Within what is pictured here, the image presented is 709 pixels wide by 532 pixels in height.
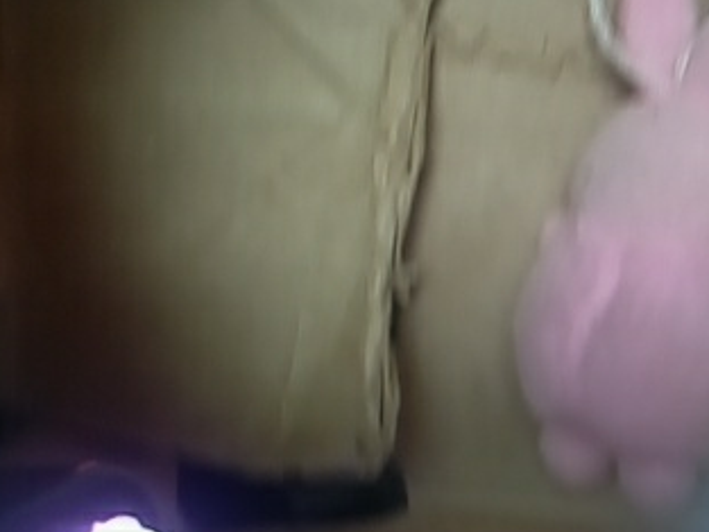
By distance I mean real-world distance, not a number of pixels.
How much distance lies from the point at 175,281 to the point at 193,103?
0.125 feet

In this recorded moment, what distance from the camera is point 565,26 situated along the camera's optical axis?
0.463 ft

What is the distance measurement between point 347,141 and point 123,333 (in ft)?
0.214

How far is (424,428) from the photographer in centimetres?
15.8

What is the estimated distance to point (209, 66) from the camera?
0.156m

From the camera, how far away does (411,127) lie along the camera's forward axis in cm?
14.8

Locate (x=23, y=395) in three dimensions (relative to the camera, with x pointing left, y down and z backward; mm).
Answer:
(75, 29, -174)

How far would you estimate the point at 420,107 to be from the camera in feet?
0.478

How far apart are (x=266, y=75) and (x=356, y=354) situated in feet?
0.197

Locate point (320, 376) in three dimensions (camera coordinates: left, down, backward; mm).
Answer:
(7, 23, -159)

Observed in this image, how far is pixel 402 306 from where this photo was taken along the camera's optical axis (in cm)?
15.6

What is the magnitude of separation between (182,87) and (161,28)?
1.3 cm

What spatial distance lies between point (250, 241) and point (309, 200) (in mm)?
15

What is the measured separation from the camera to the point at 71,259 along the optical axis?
16.8 centimetres

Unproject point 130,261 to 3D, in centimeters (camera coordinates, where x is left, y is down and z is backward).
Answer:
(4.8, -0.1, -16.5)

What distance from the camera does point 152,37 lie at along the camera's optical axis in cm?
15.7

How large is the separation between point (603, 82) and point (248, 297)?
0.085m

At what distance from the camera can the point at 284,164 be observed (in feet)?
0.508
